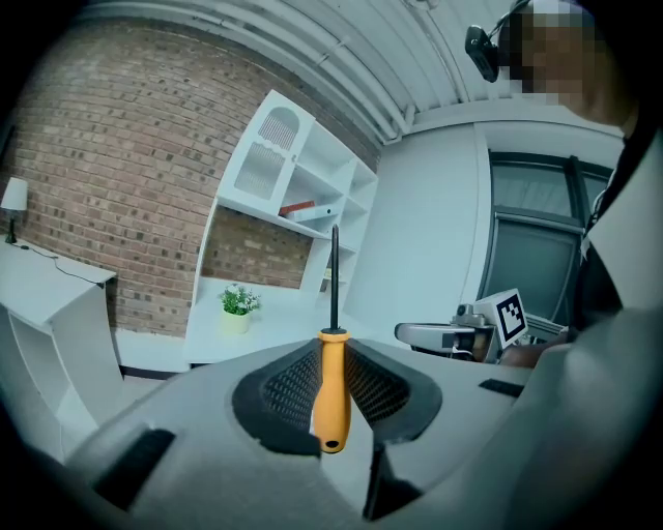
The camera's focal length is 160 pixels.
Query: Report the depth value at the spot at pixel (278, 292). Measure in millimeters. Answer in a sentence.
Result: From the lens, the spot at pixel (278, 292) is about 1054 millimeters away.
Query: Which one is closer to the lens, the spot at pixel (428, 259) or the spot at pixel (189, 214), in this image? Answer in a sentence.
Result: Of the spot at pixel (428, 259) and the spot at pixel (189, 214), the shallower in depth is the spot at pixel (189, 214).
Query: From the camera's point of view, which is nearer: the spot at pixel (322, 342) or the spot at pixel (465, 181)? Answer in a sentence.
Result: Weighing the spot at pixel (322, 342) against the spot at pixel (465, 181) for camera distance, the nearer is the spot at pixel (322, 342).
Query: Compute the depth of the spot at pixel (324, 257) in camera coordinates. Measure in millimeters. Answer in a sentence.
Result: The camera sees the spot at pixel (324, 257) at a depth of 1045 millimeters.
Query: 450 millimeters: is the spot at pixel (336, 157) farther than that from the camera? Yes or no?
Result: yes
